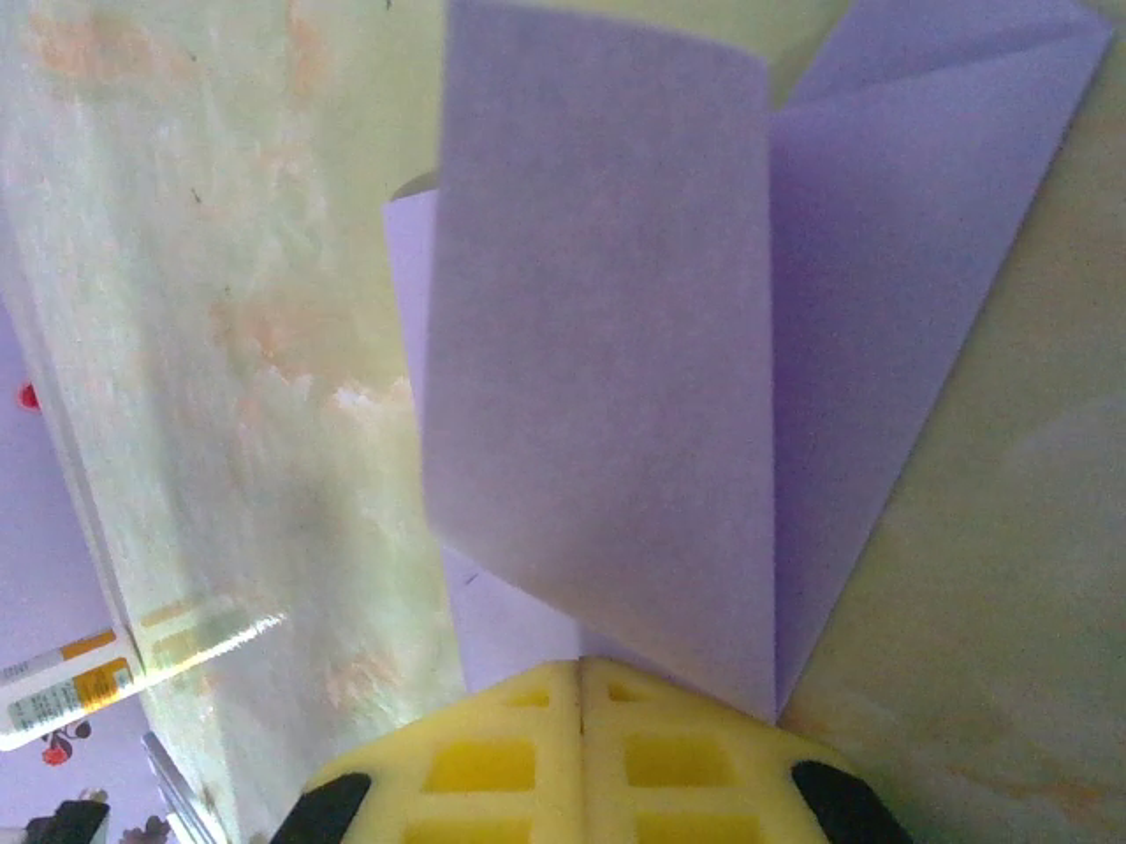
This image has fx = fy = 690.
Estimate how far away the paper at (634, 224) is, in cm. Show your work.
Actual size ≈ 5.0 cm
Endpoints: (446, 133), (945, 375)
Size in pixels = √((945 − 446)² + (375 − 133)²) = 555 px
Depth = focal length × actual size ÷ size in pixels = 690 × 5.0 ÷ 555 = 6.2 cm
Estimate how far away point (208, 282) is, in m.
0.165
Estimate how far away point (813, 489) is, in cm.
6.2
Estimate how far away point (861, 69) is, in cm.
5.0
